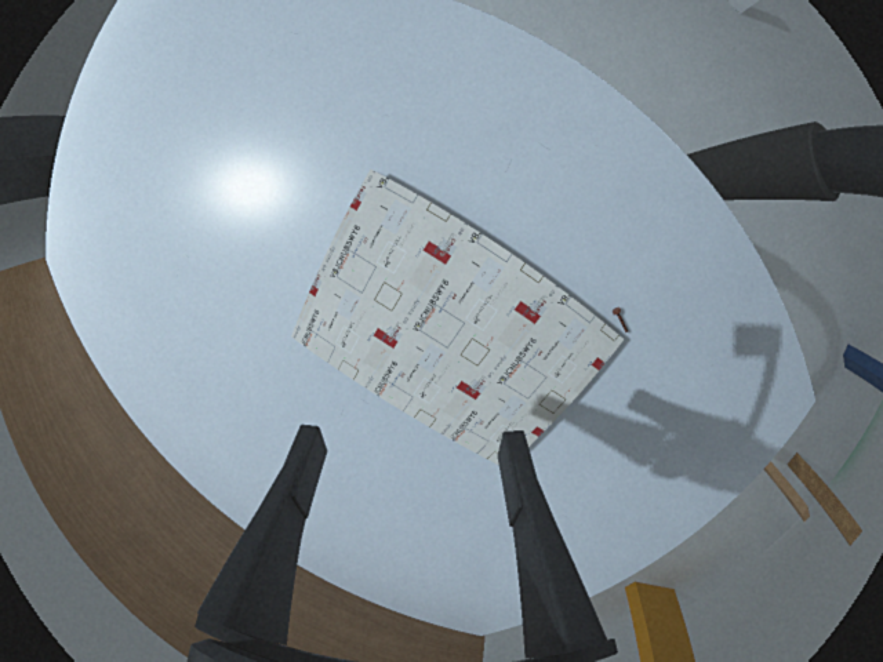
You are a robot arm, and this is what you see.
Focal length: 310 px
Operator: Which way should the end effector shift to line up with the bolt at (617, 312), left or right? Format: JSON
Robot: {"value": "right"}
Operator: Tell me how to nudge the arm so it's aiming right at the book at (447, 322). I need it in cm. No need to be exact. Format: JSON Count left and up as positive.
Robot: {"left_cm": -2, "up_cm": 1}
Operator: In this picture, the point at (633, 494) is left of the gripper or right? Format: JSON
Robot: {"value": "right"}
